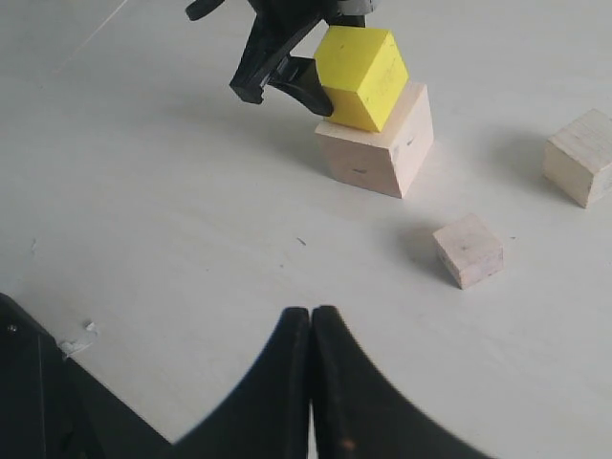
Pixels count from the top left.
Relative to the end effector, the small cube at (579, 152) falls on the right.
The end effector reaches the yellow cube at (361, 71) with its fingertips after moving 4.8 cm right, 4.7 cm up and 29.6 cm forward.
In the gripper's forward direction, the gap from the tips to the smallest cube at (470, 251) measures 24.1 cm.
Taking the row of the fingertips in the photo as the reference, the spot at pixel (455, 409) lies below it.
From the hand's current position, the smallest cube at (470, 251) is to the right.
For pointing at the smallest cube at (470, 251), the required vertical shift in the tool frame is down.
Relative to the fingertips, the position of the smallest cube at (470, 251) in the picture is higher.
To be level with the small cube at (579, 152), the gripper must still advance 27.0 cm.
